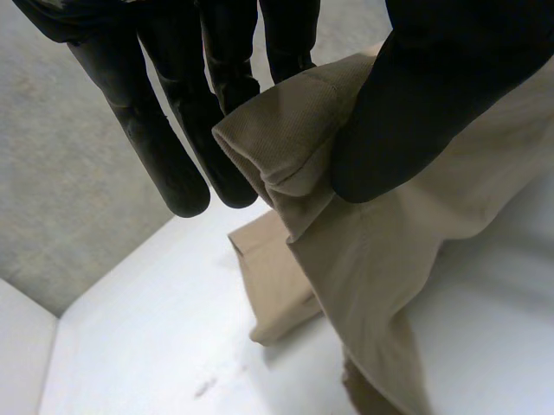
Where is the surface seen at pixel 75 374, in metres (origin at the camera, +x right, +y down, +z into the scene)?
(-0.326, 0.266, 0.543)

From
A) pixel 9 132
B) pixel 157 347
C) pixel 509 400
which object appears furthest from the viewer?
pixel 9 132

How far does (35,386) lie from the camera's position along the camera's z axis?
1.856 feet

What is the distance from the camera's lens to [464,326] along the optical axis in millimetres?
255

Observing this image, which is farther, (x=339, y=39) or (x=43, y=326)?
(x=339, y=39)

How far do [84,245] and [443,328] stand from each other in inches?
31.35

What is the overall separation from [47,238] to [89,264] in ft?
0.36

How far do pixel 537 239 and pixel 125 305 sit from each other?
629mm

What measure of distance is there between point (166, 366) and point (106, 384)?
122mm

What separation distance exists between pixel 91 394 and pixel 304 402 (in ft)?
1.16

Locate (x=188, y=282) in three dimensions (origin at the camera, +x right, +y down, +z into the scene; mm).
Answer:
(-147, 119, 559)

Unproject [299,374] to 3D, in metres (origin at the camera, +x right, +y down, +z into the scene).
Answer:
(0.020, 0.150, 0.308)

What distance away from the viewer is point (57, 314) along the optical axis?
2.609 feet

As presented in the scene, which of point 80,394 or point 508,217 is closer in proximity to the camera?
point 508,217

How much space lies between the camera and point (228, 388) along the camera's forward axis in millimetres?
343

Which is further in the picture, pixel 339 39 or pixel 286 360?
pixel 339 39

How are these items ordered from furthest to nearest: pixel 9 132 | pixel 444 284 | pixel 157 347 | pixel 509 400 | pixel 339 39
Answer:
1. pixel 339 39
2. pixel 9 132
3. pixel 157 347
4. pixel 444 284
5. pixel 509 400

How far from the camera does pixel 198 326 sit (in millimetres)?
450

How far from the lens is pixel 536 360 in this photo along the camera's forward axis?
0.707 ft

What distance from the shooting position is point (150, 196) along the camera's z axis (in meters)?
0.84

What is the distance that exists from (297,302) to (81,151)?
651 millimetres

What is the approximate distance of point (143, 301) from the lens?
0.60m

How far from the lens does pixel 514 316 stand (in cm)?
24.1
